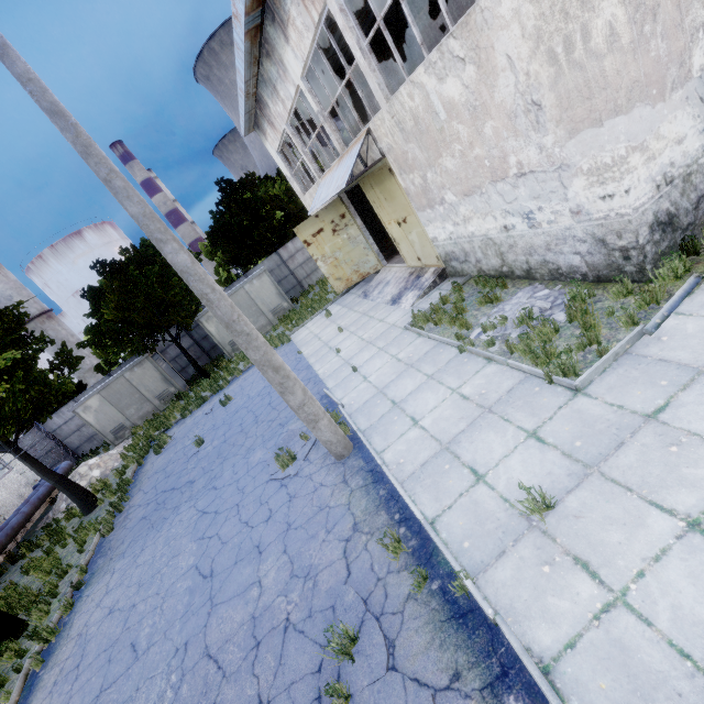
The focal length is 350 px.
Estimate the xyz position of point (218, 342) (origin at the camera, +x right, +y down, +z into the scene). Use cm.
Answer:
(-861, -60, 2269)

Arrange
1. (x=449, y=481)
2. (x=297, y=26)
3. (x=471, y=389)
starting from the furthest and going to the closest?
(x=297, y=26) → (x=471, y=389) → (x=449, y=481)

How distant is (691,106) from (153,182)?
92.6 meters

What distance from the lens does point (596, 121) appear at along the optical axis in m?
5.31

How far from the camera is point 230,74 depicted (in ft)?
252

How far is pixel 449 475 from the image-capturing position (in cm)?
551

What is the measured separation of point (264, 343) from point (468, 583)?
4767 millimetres

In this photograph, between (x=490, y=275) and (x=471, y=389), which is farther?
(x=490, y=275)

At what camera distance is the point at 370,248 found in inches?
666

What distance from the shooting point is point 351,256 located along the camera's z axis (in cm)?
1734

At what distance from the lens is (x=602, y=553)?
3.61 m

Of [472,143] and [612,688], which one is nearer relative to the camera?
[612,688]

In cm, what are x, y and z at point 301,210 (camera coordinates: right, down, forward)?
(-400, -1129, 2812)

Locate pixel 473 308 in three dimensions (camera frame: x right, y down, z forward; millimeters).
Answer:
(3262, -1166, 9445)

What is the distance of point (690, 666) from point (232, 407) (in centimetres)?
1427

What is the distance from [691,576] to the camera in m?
3.11

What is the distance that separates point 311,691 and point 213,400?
48.5 feet

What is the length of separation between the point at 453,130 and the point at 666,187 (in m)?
4.15

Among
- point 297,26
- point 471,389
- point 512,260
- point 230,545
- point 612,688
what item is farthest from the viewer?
point 297,26

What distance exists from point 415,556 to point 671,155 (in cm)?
749

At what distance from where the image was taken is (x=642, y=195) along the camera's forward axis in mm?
5777

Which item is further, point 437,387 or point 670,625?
point 437,387

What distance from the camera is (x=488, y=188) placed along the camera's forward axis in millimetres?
8039
